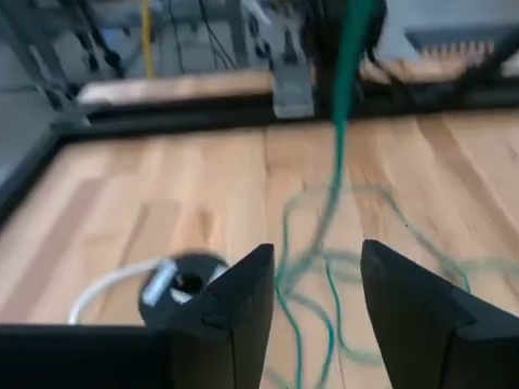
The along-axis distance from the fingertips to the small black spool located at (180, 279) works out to 123 millimeters.
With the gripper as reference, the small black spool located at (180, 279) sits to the left.
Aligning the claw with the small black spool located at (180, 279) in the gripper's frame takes 91 millimeters left and 88 millimeters down.
